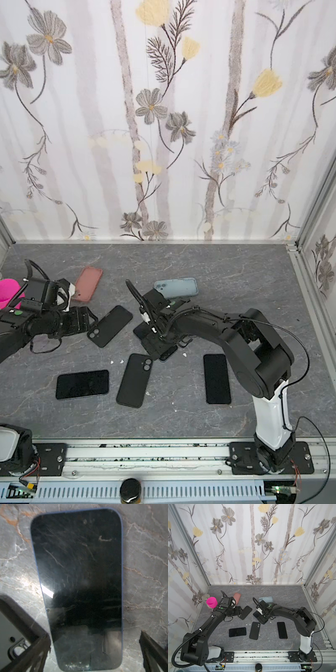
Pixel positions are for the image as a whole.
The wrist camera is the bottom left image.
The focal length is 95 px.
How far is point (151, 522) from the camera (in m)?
0.081
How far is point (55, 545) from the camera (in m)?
0.077
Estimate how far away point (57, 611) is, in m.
0.089
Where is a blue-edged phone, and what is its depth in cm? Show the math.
Location: (78, 585)
Endpoints: (42, 593), (122, 588)
Size in pixels = √((122 - 42)² + (593 - 588)²) = 80 px
Real size ≈ 7.2 cm
Depth = focal length × real size / size in pixels = 95 × 7.2 / 80 = 8.6 cm
